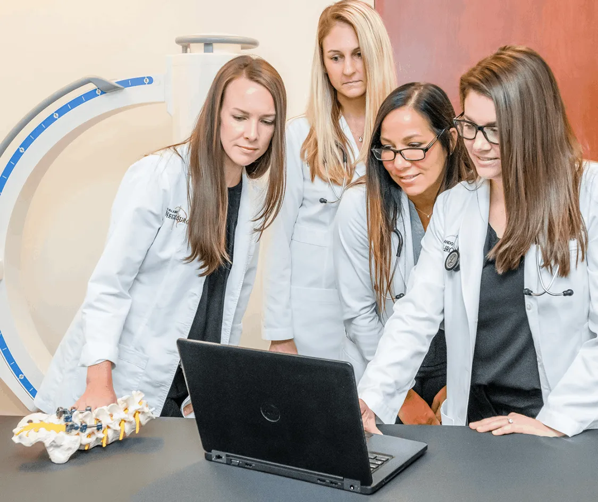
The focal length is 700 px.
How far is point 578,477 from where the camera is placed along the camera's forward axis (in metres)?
1.10

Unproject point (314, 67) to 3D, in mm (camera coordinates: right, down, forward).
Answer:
(48, -574, 2184)

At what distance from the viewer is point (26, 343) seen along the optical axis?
2.41 metres

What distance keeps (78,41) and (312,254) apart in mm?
1572

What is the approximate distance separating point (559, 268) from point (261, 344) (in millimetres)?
1957

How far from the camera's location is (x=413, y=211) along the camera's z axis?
1997 millimetres

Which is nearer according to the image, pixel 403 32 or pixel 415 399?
pixel 415 399

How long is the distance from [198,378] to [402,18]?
6.96 ft

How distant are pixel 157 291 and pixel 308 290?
2.05ft

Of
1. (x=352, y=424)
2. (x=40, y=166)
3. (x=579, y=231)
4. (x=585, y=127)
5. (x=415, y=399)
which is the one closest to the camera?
(x=352, y=424)

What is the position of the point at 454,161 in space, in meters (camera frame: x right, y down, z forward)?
(0.43, -0.25, 1.93)

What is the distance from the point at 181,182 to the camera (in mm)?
1745

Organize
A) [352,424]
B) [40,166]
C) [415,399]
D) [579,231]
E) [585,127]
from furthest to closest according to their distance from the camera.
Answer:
[585,127] → [40,166] → [415,399] → [579,231] → [352,424]

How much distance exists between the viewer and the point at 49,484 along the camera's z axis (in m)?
1.11

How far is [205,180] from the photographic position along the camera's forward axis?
1733 mm

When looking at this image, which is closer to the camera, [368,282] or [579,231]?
[579,231]

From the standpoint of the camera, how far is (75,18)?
3002 millimetres

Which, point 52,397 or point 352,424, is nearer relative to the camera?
point 352,424

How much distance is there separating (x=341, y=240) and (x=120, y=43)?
160 cm

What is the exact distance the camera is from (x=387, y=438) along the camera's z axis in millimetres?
1256

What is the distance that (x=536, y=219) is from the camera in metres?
1.51

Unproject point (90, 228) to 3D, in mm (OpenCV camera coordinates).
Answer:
(-934, -101, 3123)

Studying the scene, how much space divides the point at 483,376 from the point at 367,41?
1039 millimetres
